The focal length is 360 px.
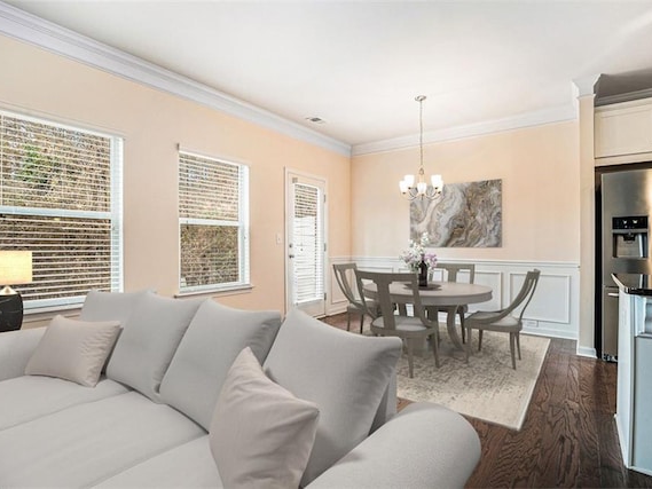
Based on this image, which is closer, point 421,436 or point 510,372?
point 421,436

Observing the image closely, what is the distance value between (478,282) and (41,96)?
5.02 meters

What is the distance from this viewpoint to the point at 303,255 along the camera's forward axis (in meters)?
5.22

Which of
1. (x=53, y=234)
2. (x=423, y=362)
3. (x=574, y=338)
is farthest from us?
(x=574, y=338)

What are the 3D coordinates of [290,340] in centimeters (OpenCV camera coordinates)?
(-13, 35, 132)

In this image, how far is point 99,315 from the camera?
2216 millimetres

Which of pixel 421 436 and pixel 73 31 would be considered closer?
pixel 421 436

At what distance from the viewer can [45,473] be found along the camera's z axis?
1.15m

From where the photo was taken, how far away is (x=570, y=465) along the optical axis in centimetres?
182

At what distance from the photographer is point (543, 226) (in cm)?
448

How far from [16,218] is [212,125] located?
1.99 metres

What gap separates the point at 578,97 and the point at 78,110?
470 centimetres

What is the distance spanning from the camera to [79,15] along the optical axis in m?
2.63

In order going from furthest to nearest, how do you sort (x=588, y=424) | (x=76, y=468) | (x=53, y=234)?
(x=53, y=234) → (x=588, y=424) → (x=76, y=468)

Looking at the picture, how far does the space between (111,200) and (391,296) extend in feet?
8.47

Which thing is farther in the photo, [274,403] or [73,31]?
[73,31]

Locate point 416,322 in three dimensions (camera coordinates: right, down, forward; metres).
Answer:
(0.83, 0.71, 3.29)

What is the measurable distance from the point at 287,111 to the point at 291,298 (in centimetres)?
243

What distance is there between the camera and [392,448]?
0.96m

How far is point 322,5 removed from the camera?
2.47 m

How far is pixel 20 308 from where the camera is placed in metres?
2.42

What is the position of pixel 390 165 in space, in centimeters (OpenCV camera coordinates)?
(103, -127, 575)

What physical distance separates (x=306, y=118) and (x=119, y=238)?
2711 millimetres
